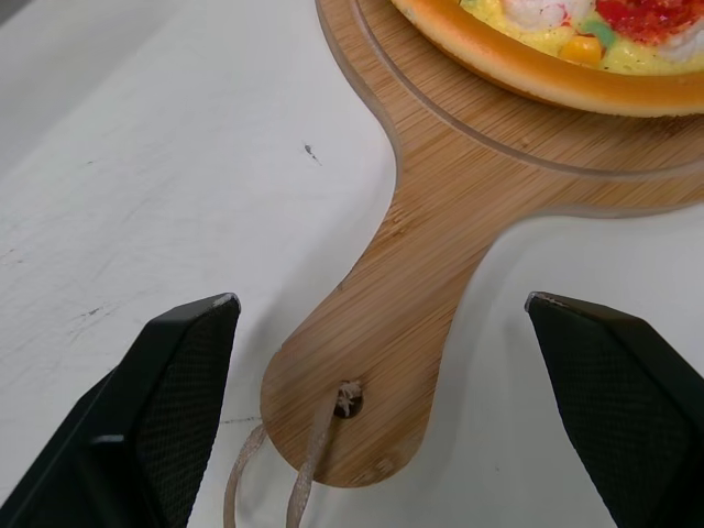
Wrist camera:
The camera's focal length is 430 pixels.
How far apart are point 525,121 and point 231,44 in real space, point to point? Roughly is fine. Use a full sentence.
The 3D distance between point 525,121 and point 231,44 comes to 10 cm.
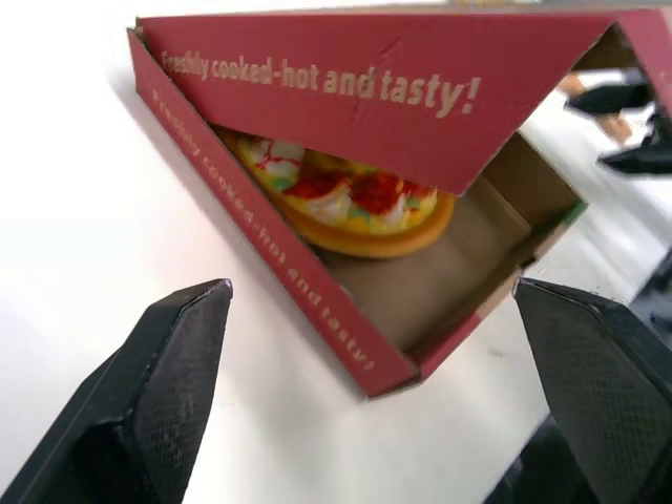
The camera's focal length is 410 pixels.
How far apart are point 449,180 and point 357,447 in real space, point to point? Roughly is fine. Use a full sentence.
The 3D distance between point 449,180 and point 357,447 comes to 13 cm.
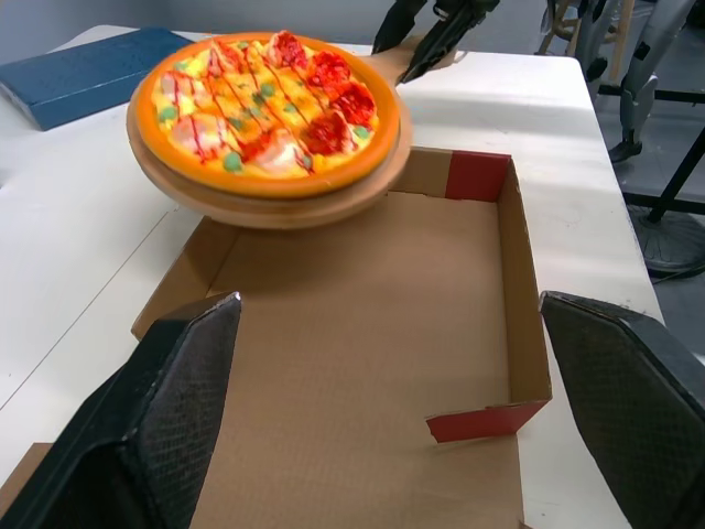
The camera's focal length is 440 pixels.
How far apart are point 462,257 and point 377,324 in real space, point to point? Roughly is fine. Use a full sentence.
The 3D distance between point 462,257 and point 377,324 comes to 9 cm.
